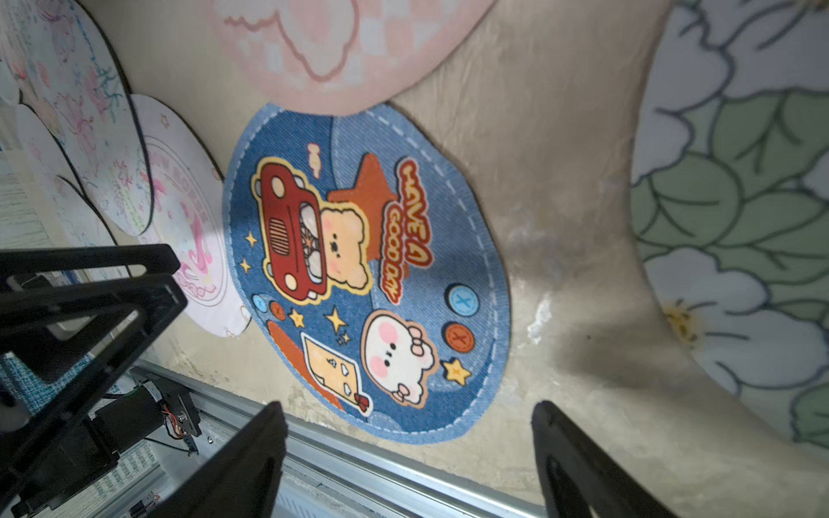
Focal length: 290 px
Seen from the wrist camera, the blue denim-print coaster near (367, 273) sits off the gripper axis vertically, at 17 mm up.
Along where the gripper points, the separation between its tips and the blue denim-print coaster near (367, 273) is 63 mm.
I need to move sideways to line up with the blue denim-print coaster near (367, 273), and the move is 22 mm left.
